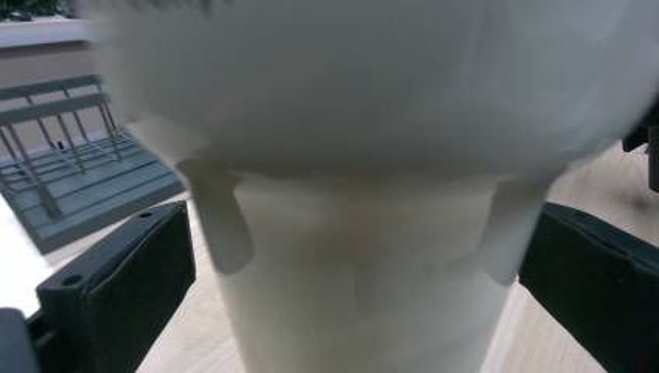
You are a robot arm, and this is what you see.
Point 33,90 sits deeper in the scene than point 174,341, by 10.3 cm.
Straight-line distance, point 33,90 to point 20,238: 12.4 cm.
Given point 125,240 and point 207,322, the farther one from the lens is point 207,322.
